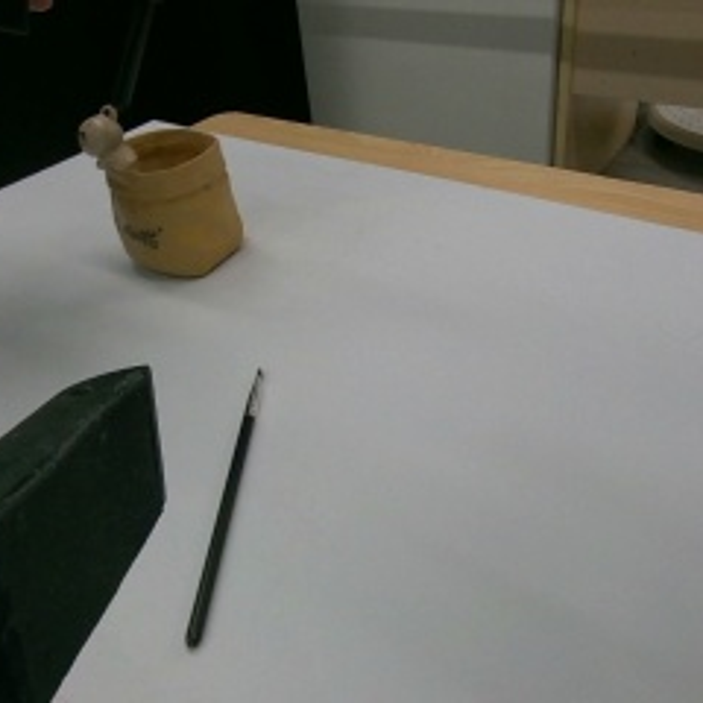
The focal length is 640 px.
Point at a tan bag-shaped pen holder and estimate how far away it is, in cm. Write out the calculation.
Location: (177, 212)
Edge pixels: (154, 134), (192, 275)
Apparent size = √((192 - 154)² + (275 - 134)²) = 146 px
Physical size ≈ 9.8 cm
Distance from the camera = focal length × physical size / apparent size = 640 × 9.8 / 146 = 43.0 cm
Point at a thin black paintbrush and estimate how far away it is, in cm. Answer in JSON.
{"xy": [253, 399], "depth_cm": 32.2}
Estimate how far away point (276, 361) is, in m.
0.349
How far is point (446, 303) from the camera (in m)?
0.376
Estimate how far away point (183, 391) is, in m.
0.336
